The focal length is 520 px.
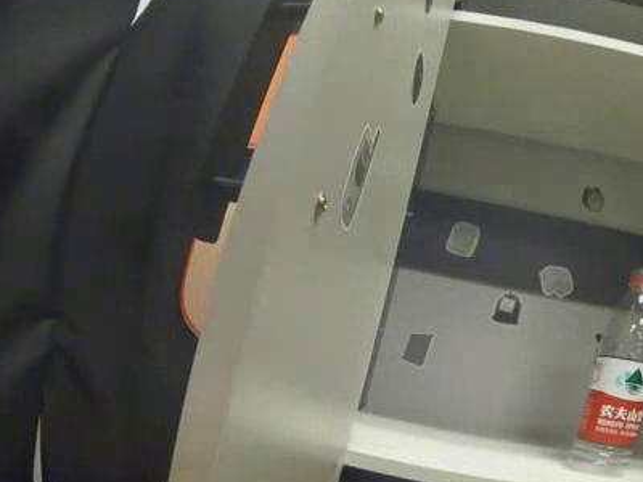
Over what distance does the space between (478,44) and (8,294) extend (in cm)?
80.4

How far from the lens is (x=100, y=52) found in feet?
2.931

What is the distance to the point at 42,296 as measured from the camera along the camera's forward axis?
813 millimetres

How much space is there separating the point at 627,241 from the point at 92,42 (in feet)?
3.267

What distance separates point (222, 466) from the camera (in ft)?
0.449

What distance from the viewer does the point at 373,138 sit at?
0.245 meters

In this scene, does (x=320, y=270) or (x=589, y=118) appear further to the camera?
(x=589, y=118)

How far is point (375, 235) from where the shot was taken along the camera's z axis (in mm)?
293

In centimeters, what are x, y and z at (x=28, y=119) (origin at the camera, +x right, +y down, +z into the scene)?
(-49.5, -23.1, 74.1)

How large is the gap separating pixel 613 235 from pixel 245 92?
2.289 feet

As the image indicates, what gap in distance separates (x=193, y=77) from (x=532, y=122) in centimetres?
66.0

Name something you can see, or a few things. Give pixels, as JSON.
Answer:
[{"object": "clear bottle", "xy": [622, 376]}]

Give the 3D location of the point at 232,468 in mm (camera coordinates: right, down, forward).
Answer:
(-30, 80, 145)

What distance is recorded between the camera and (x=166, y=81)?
96.4cm

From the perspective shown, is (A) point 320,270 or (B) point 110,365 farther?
(B) point 110,365

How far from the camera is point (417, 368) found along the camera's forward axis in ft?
2.068

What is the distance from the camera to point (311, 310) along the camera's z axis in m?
0.200

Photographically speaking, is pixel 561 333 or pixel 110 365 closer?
pixel 561 333
